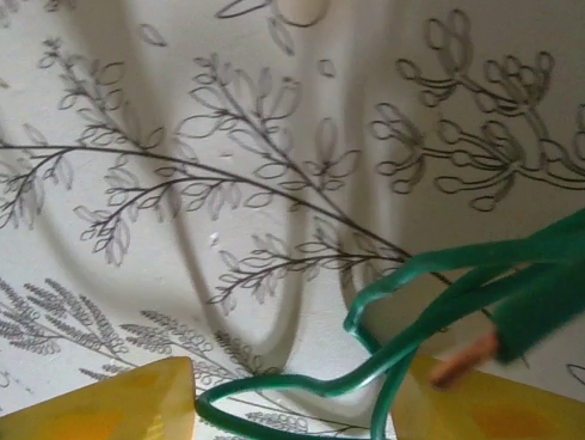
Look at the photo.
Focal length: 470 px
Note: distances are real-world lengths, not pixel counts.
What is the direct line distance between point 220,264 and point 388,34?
0.055 m or so.
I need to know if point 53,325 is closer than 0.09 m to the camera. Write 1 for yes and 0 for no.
0
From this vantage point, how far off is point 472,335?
Estimated at 0.090 m.
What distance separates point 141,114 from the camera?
Somewhere near 0.088 m.
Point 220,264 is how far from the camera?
Looks like 0.097 m.
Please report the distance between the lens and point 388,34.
About 0.072 m from the camera.
